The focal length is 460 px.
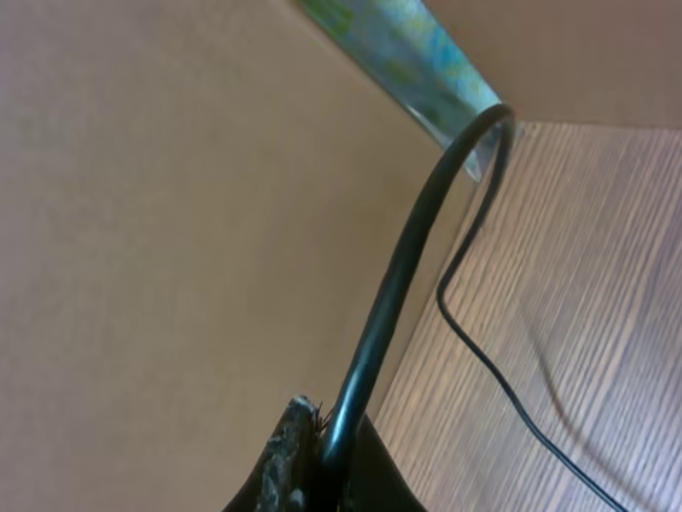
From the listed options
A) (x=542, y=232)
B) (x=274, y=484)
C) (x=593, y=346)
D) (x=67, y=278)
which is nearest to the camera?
(x=274, y=484)

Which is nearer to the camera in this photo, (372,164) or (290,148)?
(290,148)

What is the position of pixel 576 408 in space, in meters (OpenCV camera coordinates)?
(0.170, 0.110, 0.333)

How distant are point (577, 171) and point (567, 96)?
0.063m

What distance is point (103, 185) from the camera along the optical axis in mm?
244

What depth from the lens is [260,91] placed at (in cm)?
29.1

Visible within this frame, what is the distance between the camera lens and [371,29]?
33.9 centimetres

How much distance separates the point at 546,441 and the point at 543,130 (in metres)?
0.265

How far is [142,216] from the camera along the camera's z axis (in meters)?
0.262

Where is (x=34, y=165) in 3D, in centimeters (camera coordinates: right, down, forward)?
(-15.0, -4.4, 22.2)

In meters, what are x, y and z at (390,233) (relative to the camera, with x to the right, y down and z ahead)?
(0.043, -0.019, 0.403)

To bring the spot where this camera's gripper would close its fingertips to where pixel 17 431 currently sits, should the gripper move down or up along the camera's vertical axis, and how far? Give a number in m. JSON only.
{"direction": "down", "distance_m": 0.061}

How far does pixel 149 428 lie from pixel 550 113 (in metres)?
0.400

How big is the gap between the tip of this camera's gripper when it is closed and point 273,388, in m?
0.276

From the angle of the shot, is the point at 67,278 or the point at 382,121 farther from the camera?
the point at 382,121

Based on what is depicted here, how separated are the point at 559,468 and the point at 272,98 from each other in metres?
0.324

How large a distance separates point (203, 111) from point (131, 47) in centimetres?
5.0

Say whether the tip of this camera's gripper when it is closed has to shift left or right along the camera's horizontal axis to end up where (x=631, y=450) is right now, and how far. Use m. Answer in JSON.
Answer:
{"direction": "right", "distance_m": 0.193}

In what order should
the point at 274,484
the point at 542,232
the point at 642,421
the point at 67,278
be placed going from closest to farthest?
the point at 274,484 < the point at 67,278 < the point at 642,421 < the point at 542,232

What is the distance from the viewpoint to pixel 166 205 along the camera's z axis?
0.885 ft

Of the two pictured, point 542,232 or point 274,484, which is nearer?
point 274,484

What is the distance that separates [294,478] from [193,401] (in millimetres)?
277

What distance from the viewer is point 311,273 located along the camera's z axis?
1.167ft

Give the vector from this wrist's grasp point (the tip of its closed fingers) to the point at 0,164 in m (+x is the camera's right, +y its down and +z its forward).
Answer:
(-0.159, -0.078, 0.118)

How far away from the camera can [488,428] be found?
1.212ft

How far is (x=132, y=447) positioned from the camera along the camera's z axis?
0.293 meters

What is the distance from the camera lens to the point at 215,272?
0.988 ft
